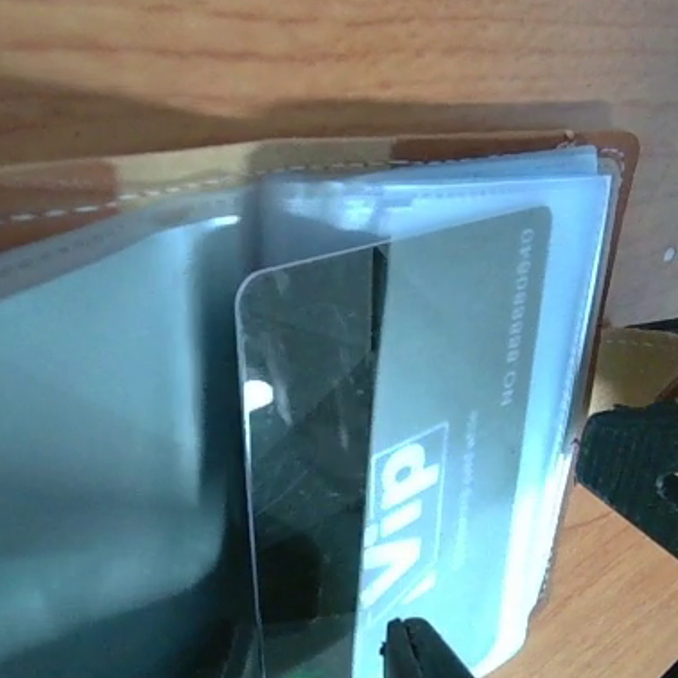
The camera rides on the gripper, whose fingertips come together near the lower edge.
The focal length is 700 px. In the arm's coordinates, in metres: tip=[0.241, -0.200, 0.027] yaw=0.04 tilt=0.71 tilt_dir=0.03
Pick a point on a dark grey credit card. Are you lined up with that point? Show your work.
Dark grey credit card: pixel (325, 512)
Where the gripper would land if lowered straight down: (299, 644)
Offset right in the picture ≈ 0.005 m
Offset up in the picture ≈ 0.021 m
Picture right, in the arm's axes = (cos(yaw), sin(yaw)) = (cos(0.04), sin(0.04)) = (0.999, 0.040)
Picture up, in the arm's axes = (-sin(yaw), cos(yaw)) = (-0.040, 0.999)
Move = offset right × picture right + offset up × picture up = 0.005 × (0.999, 0.040) + 0.021 × (-0.040, 0.999) = (0.004, 0.021) m
Target = tip + move = (0.241, -0.200) + (0.004, 0.021) = (0.245, -0.179) m
Distance to move = √(0.004² + 0.021²) = 0.021 m
Lined up (within 0.02 m)? 0.021 ≥ 0.02, so no
